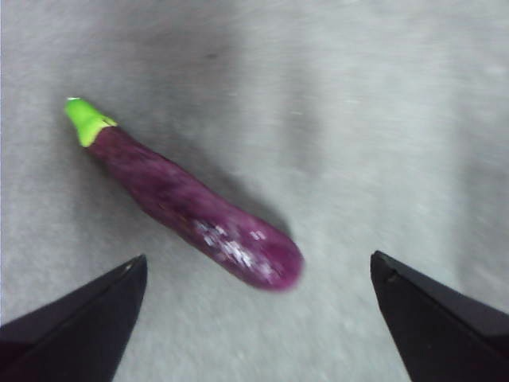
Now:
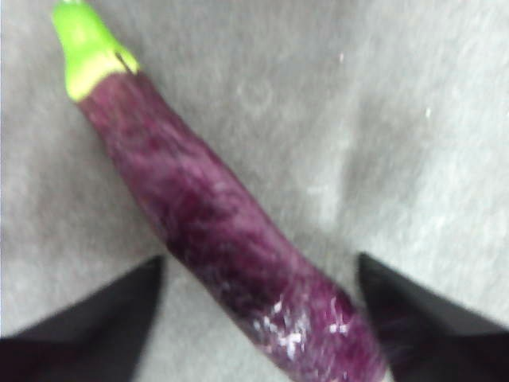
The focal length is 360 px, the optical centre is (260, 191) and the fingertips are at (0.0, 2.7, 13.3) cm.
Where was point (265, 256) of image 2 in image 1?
[205, 203]
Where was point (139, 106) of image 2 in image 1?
[120, 141]
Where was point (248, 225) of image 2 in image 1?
[193, 189]
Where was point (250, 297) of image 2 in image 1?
[202, 226]
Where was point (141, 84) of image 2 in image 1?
[119, 131]
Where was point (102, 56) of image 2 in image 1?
[96, 121]
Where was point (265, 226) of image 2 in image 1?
[203, 189]
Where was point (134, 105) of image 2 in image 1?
[117, 141]
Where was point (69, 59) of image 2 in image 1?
[78, 127]
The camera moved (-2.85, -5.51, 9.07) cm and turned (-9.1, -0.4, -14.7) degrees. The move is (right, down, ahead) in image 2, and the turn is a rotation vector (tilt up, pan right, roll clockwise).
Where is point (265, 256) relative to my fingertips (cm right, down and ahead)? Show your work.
Match in image 1: (205, 203)
Lens distortion: small
Corrected for the turn = (205, 203) rotated by (9.1, 0.4, 14.7) degrees = (213, 132)
Disparity in y = 132 − 256 = -124 px
Pixels from centre = 132 − 191 = -59 px
Depth = (focal length × move down − pixels from centre × move ahead) ÷ disparity = (360 × (-5.51) − (-59) × 9.07) ÷ (-124) = (-1983.6 − (-535.13)) ÷ (-124) = -1448.47 ÷ (-124) = 11.7 cm
Right of the camera = (x − centre x) × depth ÷ focal length = (265 − 260) × 11.7 ÷ 360 = 0.2 cm
Down from the camera = (y − centre y) × depth ÷ focal length = (256 − 191) × 11.7 ÷ 360 = 2.1 cm
Offset = (right, down, depth) − fingertips = (0.2, 2.1, 11.7) − (0.0, 2.7, 13.3) = (0.2, -0.6, -1.6) cm
Would the fingertips close on that exact spot? maybe
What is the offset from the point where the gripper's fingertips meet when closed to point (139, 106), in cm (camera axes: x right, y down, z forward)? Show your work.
Match in image 1: (120, 141)
Lens distortion: small
Corrected for the turn = (120, 141) rotated by (9.1, 0.4, 14.7) degrees = (142, 46)
Disparity in y = 46 − 106 = -60 px
Pixels from centre = 46 − 191 = -145 px
Depth = (focal length × move down − pixels from centre × move ahead) ÷ disparity = (360 × (-5.51) − (-145) × 9.07) ÷ (-60) = (-1983.6 − (-1315.15)) ÷ (-60) = -668.45 ÷ (-60) = 11.1 cm
Right of the camera = (x − centre x) × depth ÷ focal length = (139 − 260) × 11.1 ÷ 360 = -3.7 cm
Down from the camera = (y − centre y) × depth ÷ focal length = (106 − 191) × 11.1 ÷ 360 = -2.6 cm
Offset = (right, down, depth) − fingertips = (-3.7, -2.6, 11.1) − (0.0, 2.7, 13.3) = (-3.7, -5.3, -2.2) cm
Would the fingertips close on that exact spot? no
